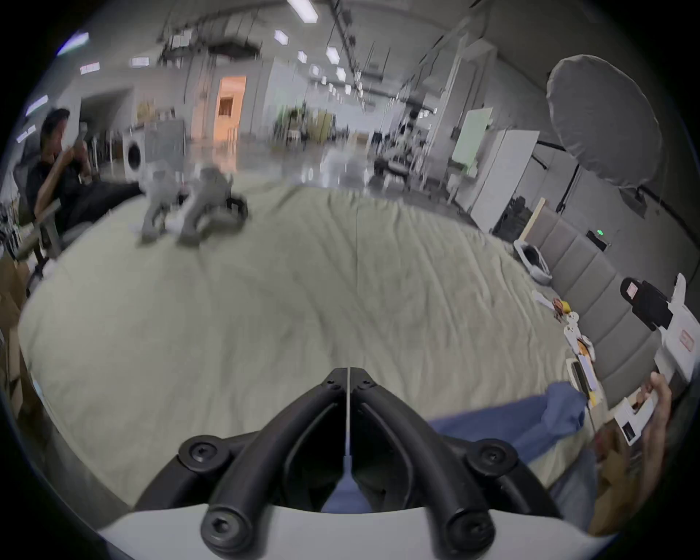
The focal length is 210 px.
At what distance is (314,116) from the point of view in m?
4.932

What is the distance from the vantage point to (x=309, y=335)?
294mm

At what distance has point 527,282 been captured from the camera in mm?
680

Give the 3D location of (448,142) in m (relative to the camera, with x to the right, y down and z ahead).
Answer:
(2.550, -3.600, 4.184)

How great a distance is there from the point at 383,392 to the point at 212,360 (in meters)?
0.253

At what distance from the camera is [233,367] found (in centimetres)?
22.8

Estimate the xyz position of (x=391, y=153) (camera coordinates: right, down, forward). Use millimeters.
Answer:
(791, -2461, 3470)

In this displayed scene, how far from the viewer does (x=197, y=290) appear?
29.7 cm

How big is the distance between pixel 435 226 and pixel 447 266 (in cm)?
30.9

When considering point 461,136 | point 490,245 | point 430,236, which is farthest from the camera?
point 461,136

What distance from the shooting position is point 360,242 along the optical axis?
0.529 m

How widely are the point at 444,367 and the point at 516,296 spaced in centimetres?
49.3

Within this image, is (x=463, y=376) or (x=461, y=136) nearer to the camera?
(x=463, y=376)

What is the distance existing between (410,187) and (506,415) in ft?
13.001

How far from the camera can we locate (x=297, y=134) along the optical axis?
427.3 cm

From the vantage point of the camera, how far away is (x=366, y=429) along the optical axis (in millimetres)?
77

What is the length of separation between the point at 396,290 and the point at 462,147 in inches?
171.67

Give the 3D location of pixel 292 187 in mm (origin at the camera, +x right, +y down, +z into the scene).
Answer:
(-230, -374, 755)

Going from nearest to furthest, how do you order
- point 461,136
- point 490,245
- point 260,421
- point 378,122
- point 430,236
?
point 260,421, point 430,236, point 490,245, point 461,136, point 378,122

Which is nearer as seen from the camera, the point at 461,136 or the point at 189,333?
the point at 189,333

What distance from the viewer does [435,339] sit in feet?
1.133

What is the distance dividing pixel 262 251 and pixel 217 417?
0.324 meters

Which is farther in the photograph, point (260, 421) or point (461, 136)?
point (461, 136)
